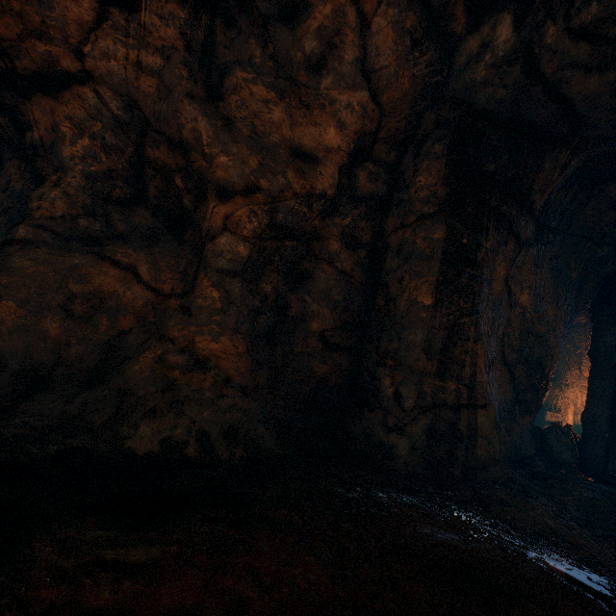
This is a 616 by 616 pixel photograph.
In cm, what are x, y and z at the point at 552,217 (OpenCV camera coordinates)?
(395, -147, 497)

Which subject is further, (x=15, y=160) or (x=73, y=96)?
(x=15, y=160)

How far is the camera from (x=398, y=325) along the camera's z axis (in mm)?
3732

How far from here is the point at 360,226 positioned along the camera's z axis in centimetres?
453

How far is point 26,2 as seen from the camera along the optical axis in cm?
273

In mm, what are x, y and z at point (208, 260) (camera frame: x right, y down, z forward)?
(-1056, -505, 3266)

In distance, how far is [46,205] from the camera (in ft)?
11.1

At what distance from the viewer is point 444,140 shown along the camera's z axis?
155 inches

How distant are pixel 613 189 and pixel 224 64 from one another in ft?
19.3

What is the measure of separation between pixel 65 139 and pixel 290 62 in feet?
8.72

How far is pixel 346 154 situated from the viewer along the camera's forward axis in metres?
3.97

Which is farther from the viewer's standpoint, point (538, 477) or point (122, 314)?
point (538, 477)

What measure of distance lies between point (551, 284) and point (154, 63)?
6.43 metres

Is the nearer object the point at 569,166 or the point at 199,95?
the point at 199,95

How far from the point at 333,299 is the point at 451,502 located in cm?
272

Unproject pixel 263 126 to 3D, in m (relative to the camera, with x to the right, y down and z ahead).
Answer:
(-0.53, -2.14, 3.64)

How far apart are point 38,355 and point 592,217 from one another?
25.3 ft

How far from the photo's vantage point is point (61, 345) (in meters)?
3.01

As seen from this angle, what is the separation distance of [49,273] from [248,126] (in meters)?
2.60

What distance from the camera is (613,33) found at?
287cm

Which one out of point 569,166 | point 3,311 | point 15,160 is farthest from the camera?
point 569,166

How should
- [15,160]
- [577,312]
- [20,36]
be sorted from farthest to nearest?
1. [577,312]
2. [15,160]
3. [20,36]

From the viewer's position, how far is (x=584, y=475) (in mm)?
5355
